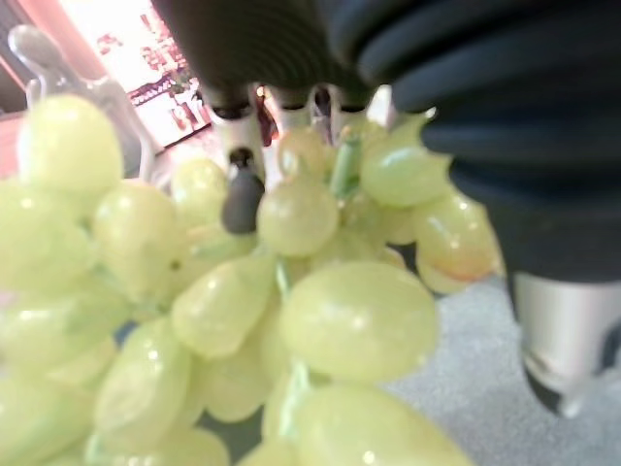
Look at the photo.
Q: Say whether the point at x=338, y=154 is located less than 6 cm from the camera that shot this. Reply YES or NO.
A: NO
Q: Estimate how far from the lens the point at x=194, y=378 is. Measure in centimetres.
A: 8.1 cm
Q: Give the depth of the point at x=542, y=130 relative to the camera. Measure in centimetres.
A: 4.4 cm
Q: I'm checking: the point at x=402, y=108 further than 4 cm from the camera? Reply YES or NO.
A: YES
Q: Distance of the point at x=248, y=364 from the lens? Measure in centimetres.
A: 8.6 cm
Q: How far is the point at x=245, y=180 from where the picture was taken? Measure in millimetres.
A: 88 mm
